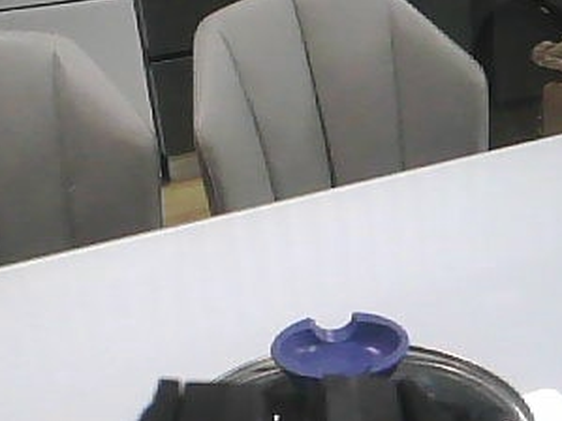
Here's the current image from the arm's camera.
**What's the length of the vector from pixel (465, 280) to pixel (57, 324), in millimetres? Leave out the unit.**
341

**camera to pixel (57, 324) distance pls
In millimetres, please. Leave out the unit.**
773

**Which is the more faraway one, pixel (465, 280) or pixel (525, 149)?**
pixel (525, 149)

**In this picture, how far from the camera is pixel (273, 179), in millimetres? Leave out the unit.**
1418

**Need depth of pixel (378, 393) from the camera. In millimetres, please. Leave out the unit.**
114

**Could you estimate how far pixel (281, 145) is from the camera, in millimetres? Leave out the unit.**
1430

